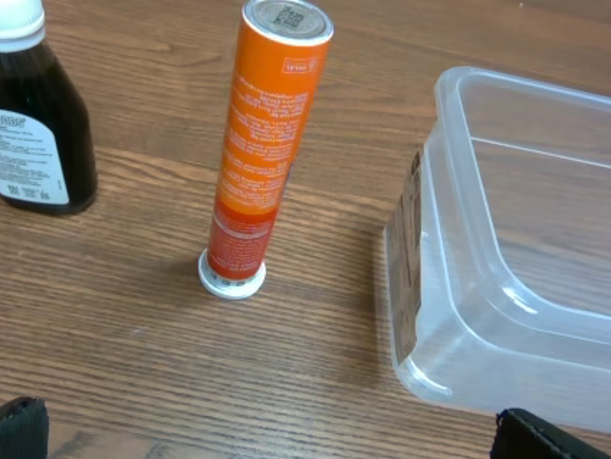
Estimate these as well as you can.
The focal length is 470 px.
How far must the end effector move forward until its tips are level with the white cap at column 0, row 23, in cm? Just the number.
11.3
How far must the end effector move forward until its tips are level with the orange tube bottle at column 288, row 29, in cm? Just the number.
7.6
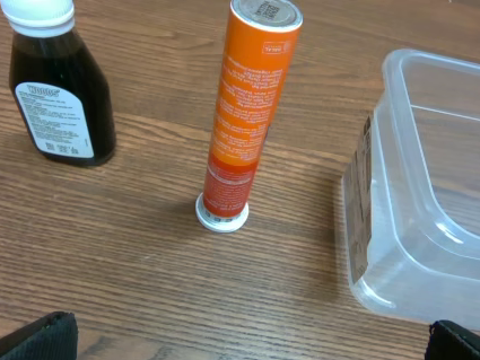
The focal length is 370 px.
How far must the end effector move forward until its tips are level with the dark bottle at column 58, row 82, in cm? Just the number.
12.5
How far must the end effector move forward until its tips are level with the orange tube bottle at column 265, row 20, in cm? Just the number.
7.4
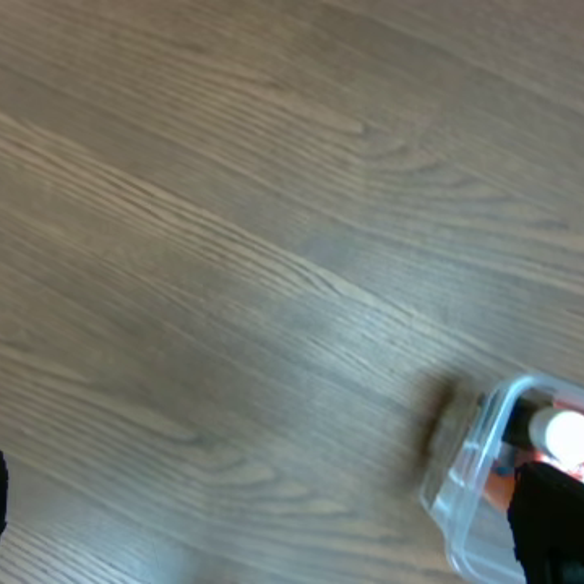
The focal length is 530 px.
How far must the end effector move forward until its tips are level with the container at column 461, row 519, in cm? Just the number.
15.7
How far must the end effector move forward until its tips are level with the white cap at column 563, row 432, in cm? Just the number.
16.9
